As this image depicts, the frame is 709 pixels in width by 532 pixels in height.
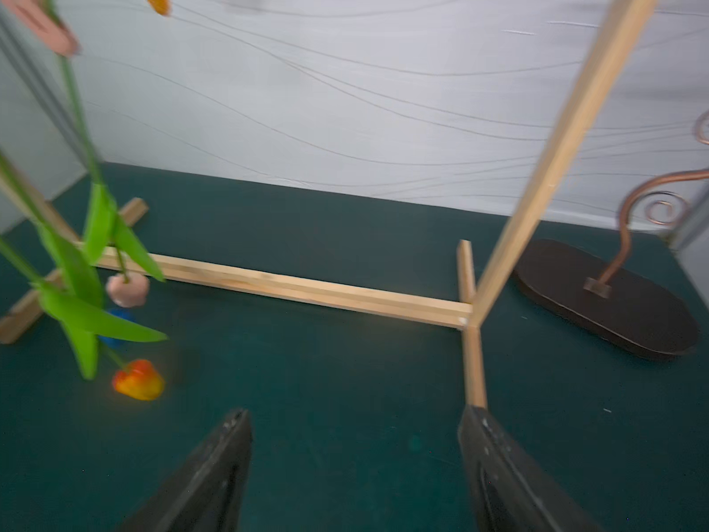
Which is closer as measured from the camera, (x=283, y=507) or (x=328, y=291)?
(x=283, y=507)

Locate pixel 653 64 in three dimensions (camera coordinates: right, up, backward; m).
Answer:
(0.380, 0.239, -0.380)

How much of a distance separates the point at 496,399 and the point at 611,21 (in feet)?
1.086

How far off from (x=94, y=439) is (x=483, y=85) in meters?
0.656

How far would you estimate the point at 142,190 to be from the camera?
0.650 metres

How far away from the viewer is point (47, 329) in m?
0.417

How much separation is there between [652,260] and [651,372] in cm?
22.7

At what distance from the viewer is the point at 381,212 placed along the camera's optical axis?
591 mm

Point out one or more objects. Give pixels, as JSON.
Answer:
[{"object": "copper wire stand", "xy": [606, 295]}]

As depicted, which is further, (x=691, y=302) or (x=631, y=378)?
(x=691, y=302)

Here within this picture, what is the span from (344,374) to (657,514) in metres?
0.318

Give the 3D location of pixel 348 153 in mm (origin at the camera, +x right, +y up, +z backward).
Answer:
(-13, 206, -579)

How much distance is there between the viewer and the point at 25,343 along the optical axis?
0.403 metres

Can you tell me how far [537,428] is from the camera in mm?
332

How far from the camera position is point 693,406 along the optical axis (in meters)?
0.344

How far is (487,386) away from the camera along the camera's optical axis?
0.362 meters

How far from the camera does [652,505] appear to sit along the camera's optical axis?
28.8 centimetres

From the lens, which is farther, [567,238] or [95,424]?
[567,238]
